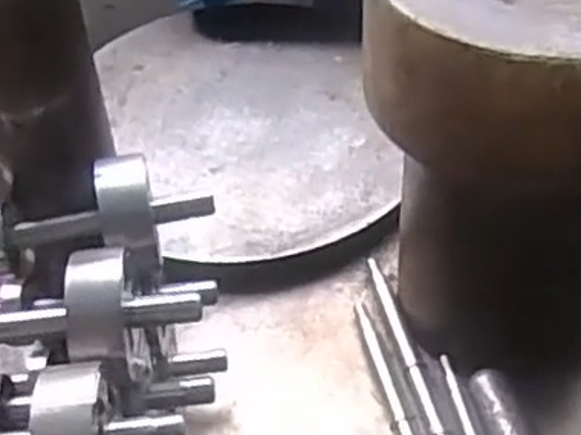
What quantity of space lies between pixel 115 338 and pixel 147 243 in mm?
53

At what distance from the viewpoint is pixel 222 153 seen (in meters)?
0.586

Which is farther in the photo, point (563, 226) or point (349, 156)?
point (349, 156)

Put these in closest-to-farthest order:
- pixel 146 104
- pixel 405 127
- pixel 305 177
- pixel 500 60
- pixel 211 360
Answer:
1. pixel 500 60
2. pixel 405 127
3. pixel 211 360
4. pixel 305 177
5. pixel 146 104

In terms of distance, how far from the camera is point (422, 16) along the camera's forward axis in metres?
0.339

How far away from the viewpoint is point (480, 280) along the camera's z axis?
0.444 metres

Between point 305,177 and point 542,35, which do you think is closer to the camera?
point 542,35

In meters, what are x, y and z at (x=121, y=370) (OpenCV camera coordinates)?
(-0.063, 0.057, 0.340)

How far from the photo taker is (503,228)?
41.8cm

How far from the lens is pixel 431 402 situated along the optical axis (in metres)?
0.464

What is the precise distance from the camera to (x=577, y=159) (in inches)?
14.03

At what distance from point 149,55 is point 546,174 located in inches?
14.78

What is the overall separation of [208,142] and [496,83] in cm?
29.2

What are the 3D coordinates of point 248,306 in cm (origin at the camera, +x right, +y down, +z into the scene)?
(-2.4, 5.0, 52.3)

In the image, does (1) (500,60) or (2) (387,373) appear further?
(2) (387,373)

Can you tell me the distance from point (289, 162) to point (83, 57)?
0.721 ft

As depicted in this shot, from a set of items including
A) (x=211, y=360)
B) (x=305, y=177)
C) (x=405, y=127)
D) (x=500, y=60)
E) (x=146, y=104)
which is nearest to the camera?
(x=500, y=60)

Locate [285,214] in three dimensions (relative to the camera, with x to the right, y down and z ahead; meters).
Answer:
(-0.003, -0.002, 0.545)

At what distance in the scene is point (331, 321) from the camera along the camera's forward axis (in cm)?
51.2

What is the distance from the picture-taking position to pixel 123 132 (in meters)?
0.599

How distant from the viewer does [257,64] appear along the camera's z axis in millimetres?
652

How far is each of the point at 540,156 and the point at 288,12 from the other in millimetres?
371

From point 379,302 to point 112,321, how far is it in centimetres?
21.3
